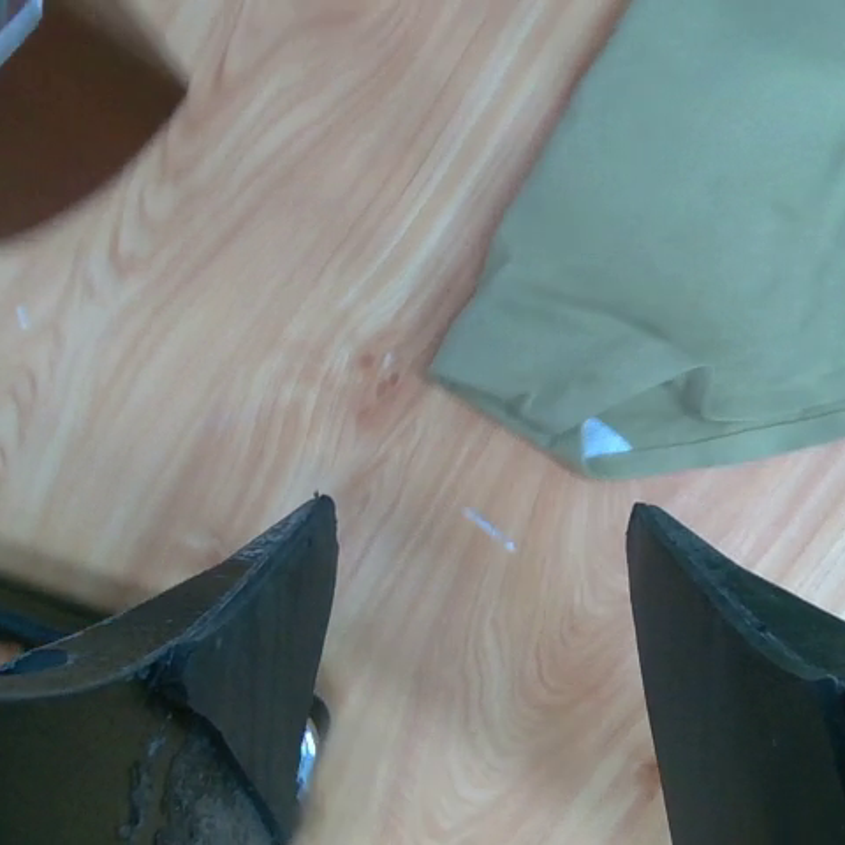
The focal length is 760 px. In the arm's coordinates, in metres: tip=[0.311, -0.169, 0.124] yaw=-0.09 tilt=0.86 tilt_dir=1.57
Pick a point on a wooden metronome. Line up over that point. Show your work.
Wooden metronome: pixel (73, 106)
Spot straight below the gripper: (514, 467)
Error right in the image ≈ -0.135 m
Error up in the image ≈ 0.111 m
Image right, in the arm's axes = (cos(yaw), sin(yaw)) = (cos(-0.09), sin(-0.09)) = (0.996, -0.090)
Image up, in the arm's axes = (-sin(yaw), cos(yaw)) = (0.090, 0.996)
Move = error right × image right + error up × image up = -0.135 × (0.996, -0.090) + 0.111 × (0.090, 0.996) = (-0.124, 0.123) m
New position = tip + move = (0.311, -0.169) + (-0.124, 0.123) = (0.187, -0.046) m
Length of the move = √((-0.124)² + 0.123²) = 0.175 m
Lined up before the move (within 0.02 m)? 0.175 ≥ 0.02, so no
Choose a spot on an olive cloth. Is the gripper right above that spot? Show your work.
Olive cloth: pixel (803, 219)
Spot straight below the gripper: (514, 467)
Error right in the image ≈ 0.096 m
Error up in the image ≈ 0.086 m
Image right, in the arm's axes = (cos(yaw), sin(yaw)) = (cos(-0.09), sin(-0.09)) = (0.996, -0.090)
Image up, in the arm's axes = (-sin(yaw), cos(yaw)) = (0.090, 0.996)
Move = error right × image right + error up × image up = 0.096 × (0.996, -0.090) + 0.086 × (0.090, 0.996) = (0.103, 0.077) m
New position = tip + move = (0.311, -0.169) + (0.103, 0.077) = (0.414, -0.092) m
Length of the move = √(0.103² + 0.077²) = 0.129 m
Lined up (within 0.02 m)? 0.129 ≥ 0.02, so no
